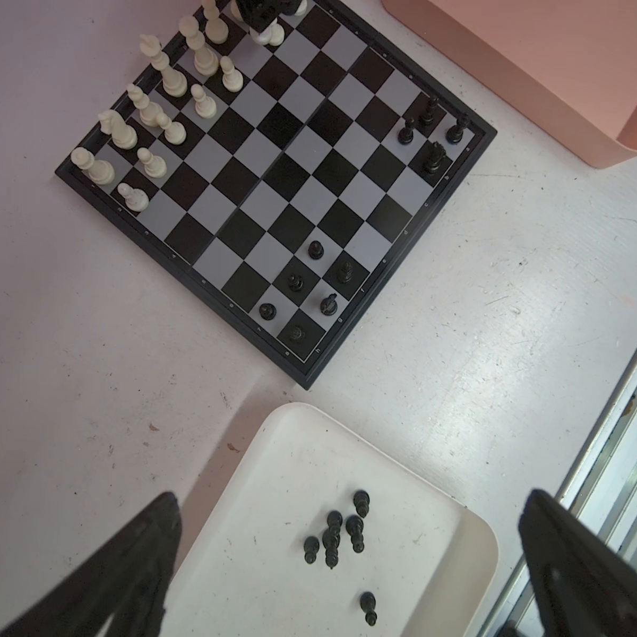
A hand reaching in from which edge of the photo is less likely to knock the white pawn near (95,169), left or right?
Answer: Right.
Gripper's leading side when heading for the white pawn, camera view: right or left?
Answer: Left.
